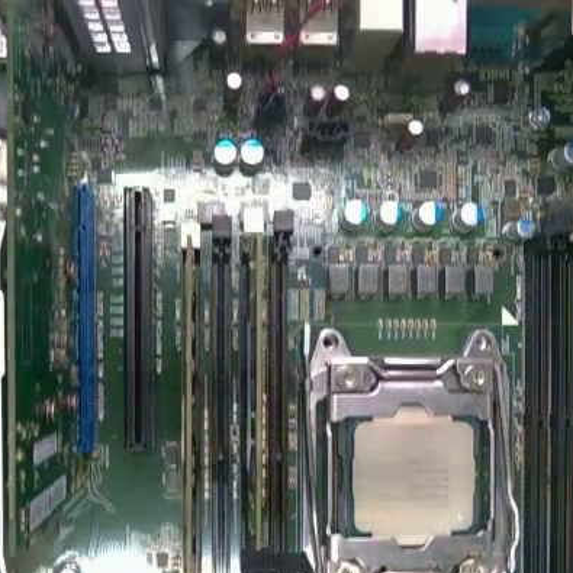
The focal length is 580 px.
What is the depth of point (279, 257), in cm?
19.9
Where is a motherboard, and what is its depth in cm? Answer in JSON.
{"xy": [121, 332], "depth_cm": 20.4}
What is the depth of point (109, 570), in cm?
20.4
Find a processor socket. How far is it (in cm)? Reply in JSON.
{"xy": [408, 504], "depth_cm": 20.2}
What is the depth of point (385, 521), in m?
0.202
